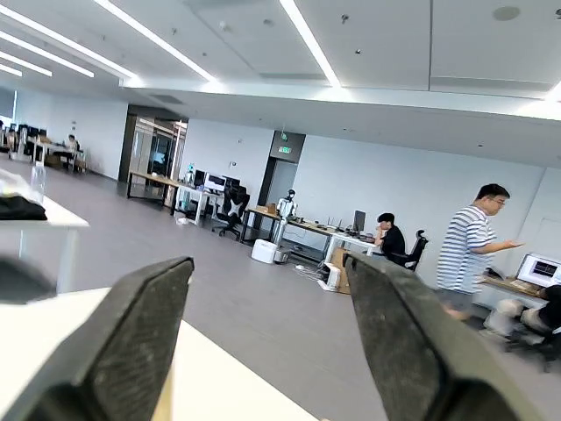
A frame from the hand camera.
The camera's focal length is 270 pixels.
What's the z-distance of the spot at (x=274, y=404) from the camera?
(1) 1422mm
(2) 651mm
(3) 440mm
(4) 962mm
(3) 440mm
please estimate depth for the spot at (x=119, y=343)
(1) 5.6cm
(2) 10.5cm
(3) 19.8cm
(1) 5.6cm
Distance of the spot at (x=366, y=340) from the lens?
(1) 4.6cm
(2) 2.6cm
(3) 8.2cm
(3) 8.2cm
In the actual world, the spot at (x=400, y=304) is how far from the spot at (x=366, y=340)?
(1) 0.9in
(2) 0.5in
(1) 0.9in
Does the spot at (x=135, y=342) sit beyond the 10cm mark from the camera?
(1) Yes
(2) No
(2) No
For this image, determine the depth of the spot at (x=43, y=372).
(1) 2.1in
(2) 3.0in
(1) 2.1in
